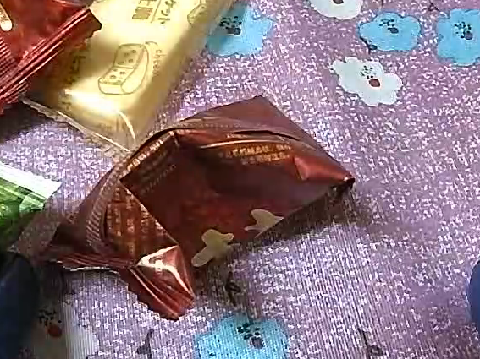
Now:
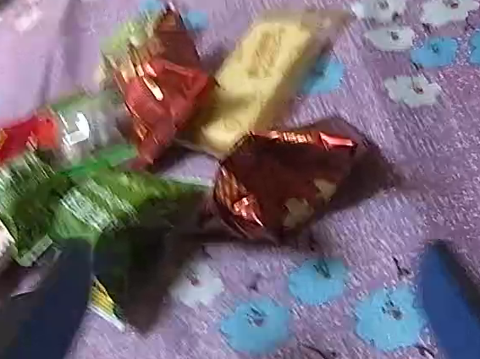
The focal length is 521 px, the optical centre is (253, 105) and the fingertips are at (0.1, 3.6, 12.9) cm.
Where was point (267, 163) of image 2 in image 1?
[188, 181]
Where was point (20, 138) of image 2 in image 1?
out of view
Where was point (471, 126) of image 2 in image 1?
[443, 143]
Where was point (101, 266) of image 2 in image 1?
out of view
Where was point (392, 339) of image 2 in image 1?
out of view
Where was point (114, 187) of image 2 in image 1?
out of view
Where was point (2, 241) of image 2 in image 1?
out of view
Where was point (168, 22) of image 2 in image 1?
out of view
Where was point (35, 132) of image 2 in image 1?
out of view
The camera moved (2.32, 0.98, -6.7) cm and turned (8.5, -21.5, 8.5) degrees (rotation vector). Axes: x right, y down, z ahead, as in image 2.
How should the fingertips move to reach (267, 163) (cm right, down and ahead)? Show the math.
In image 1: (188, 181)
Lens distortion: small
Corrected for the turn = (188, 181) rotated by (-8.5, 21.5, -8.5) degrees = (407, 261)
Disparity in x = 407 - 267 = 140 px
Pixels from centre = 407 - 253 = 154 px
Depth = (focal length * move right - pixels from centre * move ahead) / disparity = (521 * 2.32 - 154 * (-6.7)) / 140 = (1208.72 - (-1031.8)) / 140 = 2240.52 / 140 = 16.0 cm
Right of the camera = (x - centre x) * depth / focal length = (267 - 253) * 16.0 / 521 = 0.4 cm
Down from the camera = (y - centre y) * depth / focal length = (163 - 105) * 16.0 / 521 = 1.8 cm
Offset = (right, down, depth) - fingertips = (0.4, 1.8, 16.0) - (0.1, 3.6, 12.9) = (0.3, -1.8, 3.1) cm
If I closed now, would that point be between the fingertips? no
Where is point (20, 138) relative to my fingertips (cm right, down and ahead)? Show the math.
In image 1: out of view, so can't triangulate
Estimated depth ~ 25.0 cm
Right of the camera ~ -12.0 cm
Down from the camera ~ 1.7 cm
Offset = (right, down, depth) - fingertips = (-12.0, 1.7, 25.0) - (0.1, 3.6, 12.9) = (-12.1, -1.9, 12.1) cm
If I closed now, would that point be between the fingertips? no
